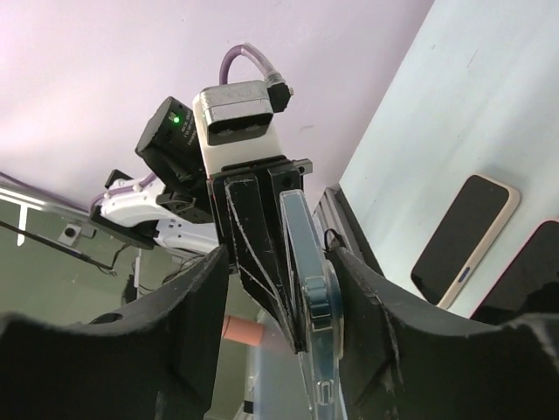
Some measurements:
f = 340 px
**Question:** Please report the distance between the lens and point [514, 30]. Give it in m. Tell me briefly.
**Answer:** Depth: 0.412 m.

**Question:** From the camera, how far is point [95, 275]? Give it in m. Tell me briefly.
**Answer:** 1.279 m from the camera.

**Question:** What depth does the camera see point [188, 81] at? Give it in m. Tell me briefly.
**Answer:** 0.747 m or so.

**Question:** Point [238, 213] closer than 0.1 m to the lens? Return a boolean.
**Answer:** False

